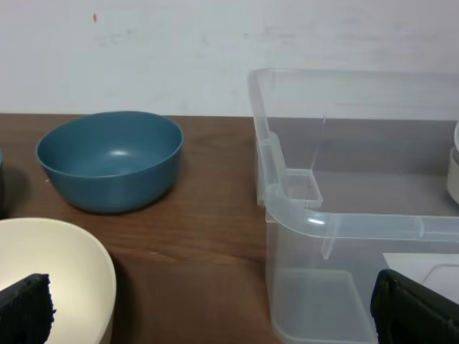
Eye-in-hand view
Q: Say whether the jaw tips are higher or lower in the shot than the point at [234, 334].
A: higher
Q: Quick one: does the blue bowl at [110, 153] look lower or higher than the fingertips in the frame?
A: higher
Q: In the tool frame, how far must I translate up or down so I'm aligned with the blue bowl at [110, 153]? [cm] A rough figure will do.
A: 11 cm down
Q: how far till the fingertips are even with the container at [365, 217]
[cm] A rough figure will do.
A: 7 cm
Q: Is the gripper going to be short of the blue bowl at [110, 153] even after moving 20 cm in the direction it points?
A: yes
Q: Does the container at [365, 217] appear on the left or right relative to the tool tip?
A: right
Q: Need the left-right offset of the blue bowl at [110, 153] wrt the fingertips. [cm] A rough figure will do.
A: 13 cm left
